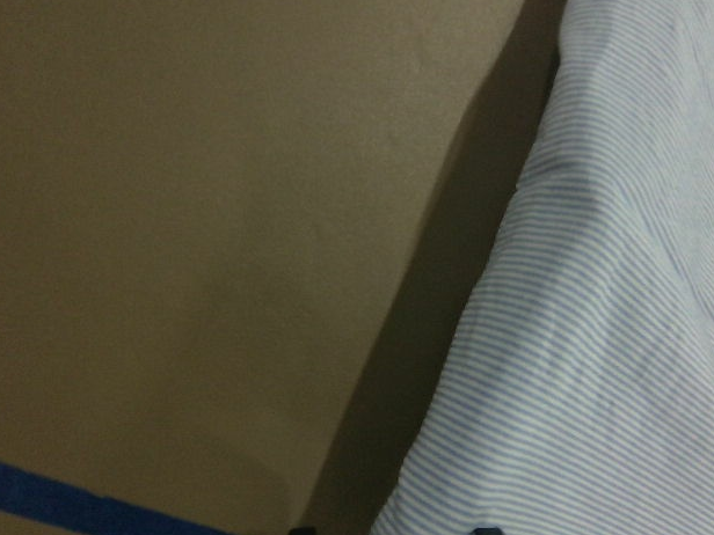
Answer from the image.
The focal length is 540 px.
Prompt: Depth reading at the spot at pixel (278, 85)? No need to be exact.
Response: The camera is 15 centimeters from the spot at pixel (278, 85).

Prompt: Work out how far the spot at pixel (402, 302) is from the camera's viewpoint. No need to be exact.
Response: 17 centimeters from the camera.

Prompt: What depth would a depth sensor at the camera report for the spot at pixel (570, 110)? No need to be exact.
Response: Estimated at 17 centimeters.

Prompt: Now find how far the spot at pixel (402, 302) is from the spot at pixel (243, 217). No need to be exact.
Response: I get 6 centimeters.

